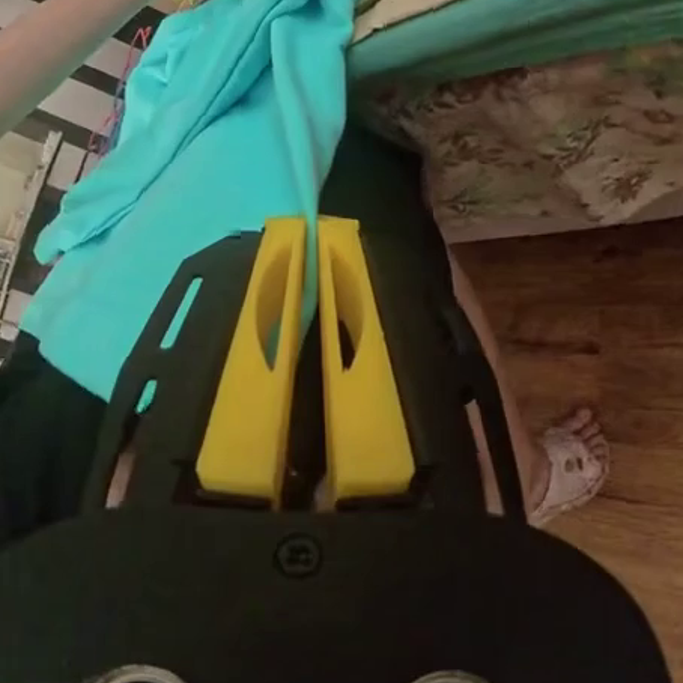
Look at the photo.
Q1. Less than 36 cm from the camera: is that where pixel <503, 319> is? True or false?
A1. False

